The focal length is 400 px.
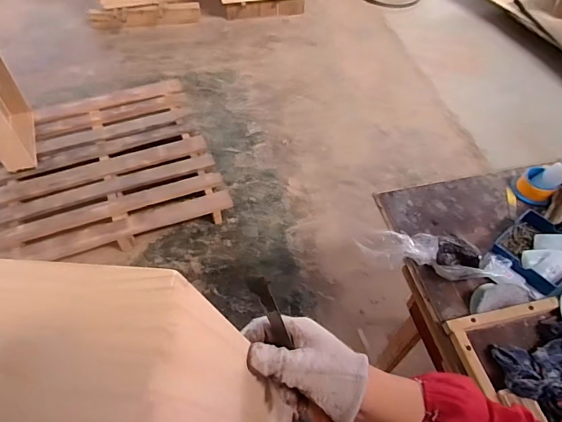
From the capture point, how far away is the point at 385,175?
1.958m

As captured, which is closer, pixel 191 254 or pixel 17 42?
pixel 191 254

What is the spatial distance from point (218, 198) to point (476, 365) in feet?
4.463

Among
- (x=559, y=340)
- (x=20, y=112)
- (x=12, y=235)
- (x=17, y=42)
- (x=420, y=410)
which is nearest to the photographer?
(x=420, y=410)

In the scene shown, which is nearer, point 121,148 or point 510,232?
point 510,232

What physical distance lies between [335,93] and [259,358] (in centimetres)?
231.0

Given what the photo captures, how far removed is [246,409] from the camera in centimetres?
31.4

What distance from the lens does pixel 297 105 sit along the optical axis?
2.332 meters

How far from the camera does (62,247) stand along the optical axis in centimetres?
160.0

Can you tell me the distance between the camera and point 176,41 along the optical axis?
8.883 ft

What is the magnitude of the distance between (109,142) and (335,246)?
1.198 m

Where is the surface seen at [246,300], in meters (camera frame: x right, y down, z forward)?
(-0.139, 0.359, 1.550)

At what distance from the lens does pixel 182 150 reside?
6.469ft

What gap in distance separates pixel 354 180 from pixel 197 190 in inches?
29.83

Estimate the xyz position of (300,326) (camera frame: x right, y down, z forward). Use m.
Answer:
(0.017, 0.105, 0.351)

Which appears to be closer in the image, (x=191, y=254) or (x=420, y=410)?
(x=420, y=410)

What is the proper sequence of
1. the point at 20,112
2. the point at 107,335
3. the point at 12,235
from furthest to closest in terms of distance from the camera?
1. the point at 20,112
2. the point at 12,235
3. the point at 107,335

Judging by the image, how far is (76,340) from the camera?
19.1 cm

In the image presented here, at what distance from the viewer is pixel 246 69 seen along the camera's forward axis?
8.712ft

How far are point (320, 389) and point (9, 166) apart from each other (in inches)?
76.56

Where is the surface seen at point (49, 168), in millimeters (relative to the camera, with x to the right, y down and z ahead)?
(-1089, -188, 1891)

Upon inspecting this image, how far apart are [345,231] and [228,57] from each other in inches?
59.09

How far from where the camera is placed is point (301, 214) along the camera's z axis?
73.79 inches
